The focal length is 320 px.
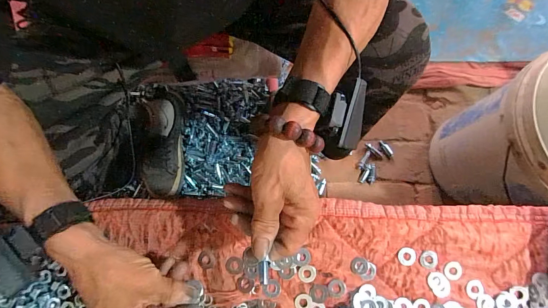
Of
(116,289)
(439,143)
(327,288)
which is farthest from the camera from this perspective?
(439,143)

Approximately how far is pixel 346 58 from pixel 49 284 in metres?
0.428

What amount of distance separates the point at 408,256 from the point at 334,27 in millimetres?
286

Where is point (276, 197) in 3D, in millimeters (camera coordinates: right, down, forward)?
(2, 40, 298)

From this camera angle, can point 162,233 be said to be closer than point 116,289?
No

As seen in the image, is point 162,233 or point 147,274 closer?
point 147,274

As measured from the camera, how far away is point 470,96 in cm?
91.4

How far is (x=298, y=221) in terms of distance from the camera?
311 millimetres

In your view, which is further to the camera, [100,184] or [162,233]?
[100,184]

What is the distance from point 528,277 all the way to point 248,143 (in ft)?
2.008

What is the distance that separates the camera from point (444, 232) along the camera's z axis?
0.405 metres

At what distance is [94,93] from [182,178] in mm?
394

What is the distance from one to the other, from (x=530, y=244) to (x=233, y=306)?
0.373 metres

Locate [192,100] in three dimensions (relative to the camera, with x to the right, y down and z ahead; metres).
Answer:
(-0.205, -0.134, 0.811)

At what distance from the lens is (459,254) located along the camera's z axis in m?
0.403

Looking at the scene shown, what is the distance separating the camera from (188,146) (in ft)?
2.707

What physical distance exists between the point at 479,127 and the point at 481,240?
361mm

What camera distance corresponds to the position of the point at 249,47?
62.0cm

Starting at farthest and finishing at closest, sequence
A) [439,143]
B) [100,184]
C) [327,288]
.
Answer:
1. [439,143]
2. [100,184]
3. [327,288]

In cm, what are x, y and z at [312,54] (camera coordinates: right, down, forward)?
(3.9, -10.0, 32.6)

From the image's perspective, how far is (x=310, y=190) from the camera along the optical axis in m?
0.313

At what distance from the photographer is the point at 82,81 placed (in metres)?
0.432

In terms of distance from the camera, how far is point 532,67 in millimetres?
573
